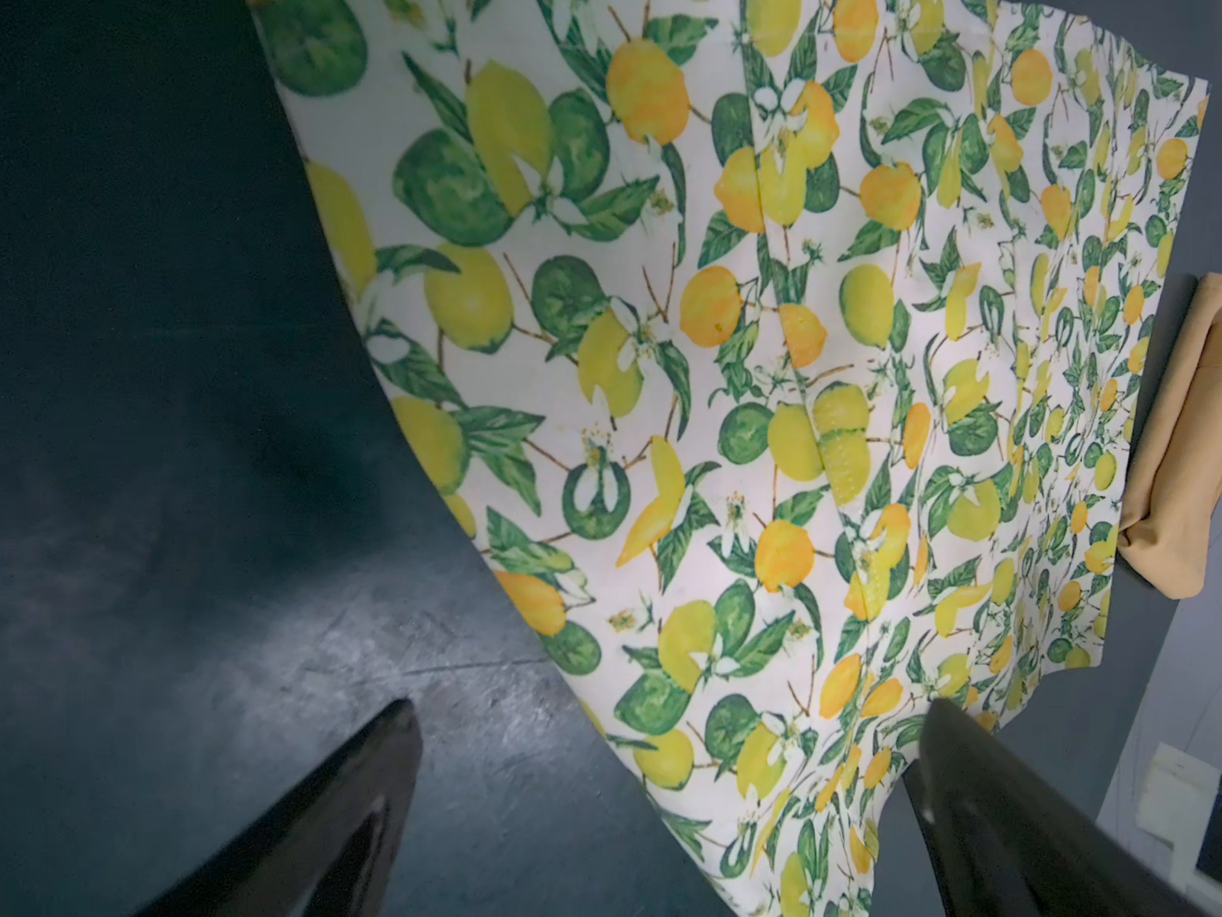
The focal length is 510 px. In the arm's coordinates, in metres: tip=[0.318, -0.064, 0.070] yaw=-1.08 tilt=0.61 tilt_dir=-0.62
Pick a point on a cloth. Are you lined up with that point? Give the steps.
Cloth: pixel (735, 398)
Going straight down, the gripper lands at: (578, 638)
Error right in the picture ≈ 0.055 m
Error up in the picture ≈ 0.052 m
Picture right, in the arm's axes = (cos(yaw), sin(yaw)) = (cos(-1.08), sin(-1.08)) = (0.471, -0.882)
Picture up, in the arm's axes = (-sin(yaw), cos(yaw)) = (0.882, 0.471)
Move = error right · picture right + error up · picture up = 0.055 · (0.471, -0.882) + 0.052 · (0.882, 0.471) = (0.072, -0.024) m
Target = tip + move = (0.318, -0.064) + (0.072, -0.024) = (0.390, -0.088) m
Length of the move = √(0.072² + (-0.024)²) = 0.076 m
Lined up (within 0.02 m)? 0.076 ≥ 0.02, so no
